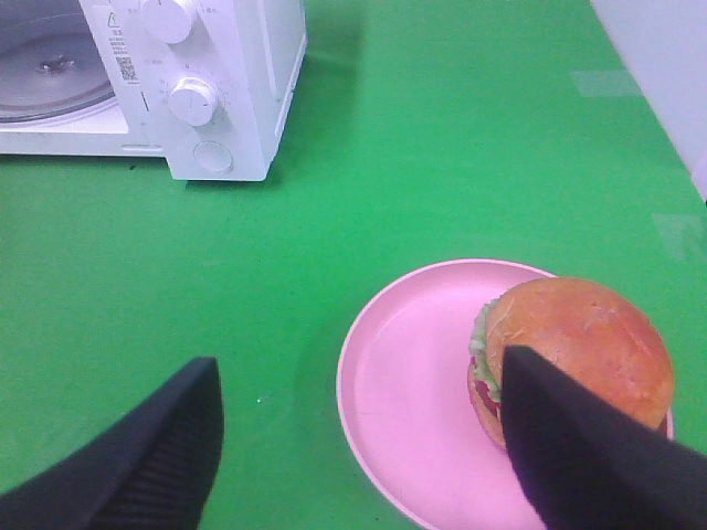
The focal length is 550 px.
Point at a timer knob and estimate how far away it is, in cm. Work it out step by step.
Location: (192, 99)
Edge pixels: (181, 119), (206, 81)
Size in pixels = sqrt((206 - 181)**2 + (119 - 81)**2) = 45 px
Real size ~ 3.8 cm
Depth = focal length * real size / size in pixels = 550 * 3.8 / 45 = 46.4 cm
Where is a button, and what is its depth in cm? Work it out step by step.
Location: (212, 155)
Edge pixels: (194, 157), (232, 157)
Size in pixels = 232 - 194 = 38 px
Real size ~ 3.5 cm
Depth = focal length * real size / size in pixels = 550 * 3.5 / 38 = 50.7 cm
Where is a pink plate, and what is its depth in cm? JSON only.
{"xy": [418, 441], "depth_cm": 37.3}
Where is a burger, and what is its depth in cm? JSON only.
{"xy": [580, 325], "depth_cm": 32.0}
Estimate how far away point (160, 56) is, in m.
0.441
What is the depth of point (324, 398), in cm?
39.7
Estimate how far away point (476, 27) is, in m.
0.773
